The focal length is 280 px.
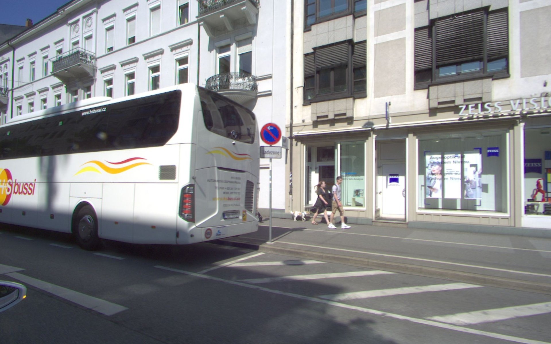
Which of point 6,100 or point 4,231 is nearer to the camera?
point 4,231

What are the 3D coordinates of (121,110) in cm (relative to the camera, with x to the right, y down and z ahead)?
(-347, -144, 633)

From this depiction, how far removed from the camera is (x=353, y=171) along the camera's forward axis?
41.2 feet

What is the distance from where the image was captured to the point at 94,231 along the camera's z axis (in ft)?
21.1

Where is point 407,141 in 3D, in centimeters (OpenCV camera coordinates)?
(490, -127, 1045)

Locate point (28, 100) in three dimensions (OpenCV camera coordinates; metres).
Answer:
(-23.02, -6.83, 26.19)

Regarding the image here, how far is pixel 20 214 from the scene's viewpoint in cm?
803

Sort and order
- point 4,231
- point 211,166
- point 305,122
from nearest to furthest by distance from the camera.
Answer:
point 211,166 < point 4,231 < point 305,122

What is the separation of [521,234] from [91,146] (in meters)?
12.2

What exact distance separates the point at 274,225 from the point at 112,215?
5992mm

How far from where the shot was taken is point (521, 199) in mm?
8741

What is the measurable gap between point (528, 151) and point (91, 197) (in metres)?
13.4

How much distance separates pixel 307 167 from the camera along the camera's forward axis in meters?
12.7

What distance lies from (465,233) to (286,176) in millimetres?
6995

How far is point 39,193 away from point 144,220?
4357mm

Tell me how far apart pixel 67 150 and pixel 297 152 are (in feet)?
27.3

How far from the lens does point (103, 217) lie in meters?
6.23

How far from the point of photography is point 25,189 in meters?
8.07

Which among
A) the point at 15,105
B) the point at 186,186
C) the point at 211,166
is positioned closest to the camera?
the point at 186,186

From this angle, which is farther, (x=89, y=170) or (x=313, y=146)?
(x=313, y=146)

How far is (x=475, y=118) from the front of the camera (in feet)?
30.5

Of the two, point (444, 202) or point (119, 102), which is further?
point (444, 202)

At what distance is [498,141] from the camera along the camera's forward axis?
1012cm
